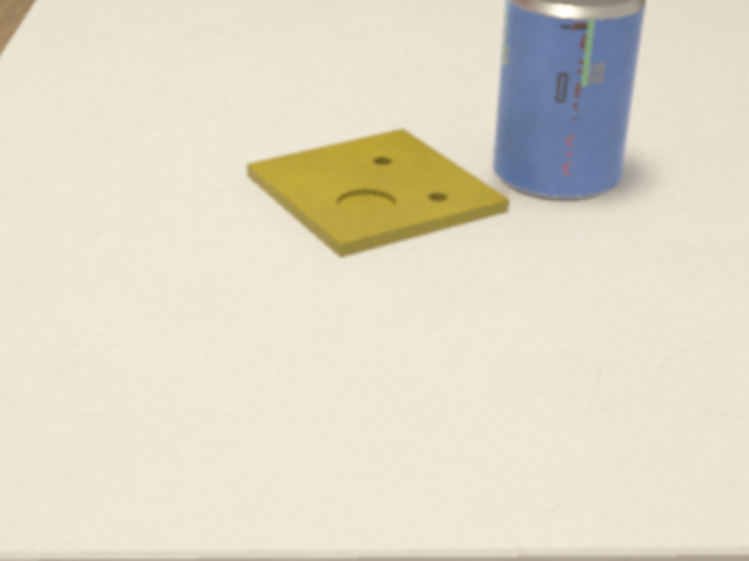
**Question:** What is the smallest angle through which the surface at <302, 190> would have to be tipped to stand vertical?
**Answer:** 90 degrees.

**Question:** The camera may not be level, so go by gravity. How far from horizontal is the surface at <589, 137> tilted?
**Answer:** 90 degrees.

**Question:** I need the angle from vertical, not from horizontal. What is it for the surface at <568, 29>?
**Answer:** 0 degrees.

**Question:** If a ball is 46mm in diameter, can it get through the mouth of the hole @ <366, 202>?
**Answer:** No.

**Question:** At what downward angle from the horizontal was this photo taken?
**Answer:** 30 degrees.

